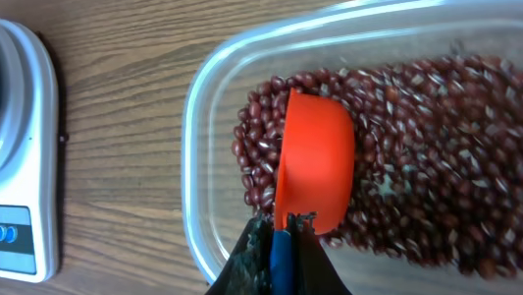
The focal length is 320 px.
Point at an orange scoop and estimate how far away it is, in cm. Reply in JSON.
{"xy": [314, 186], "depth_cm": 12.0}
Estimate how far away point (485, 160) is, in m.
0.132
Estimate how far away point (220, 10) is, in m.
0.222
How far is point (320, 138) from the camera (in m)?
0.125
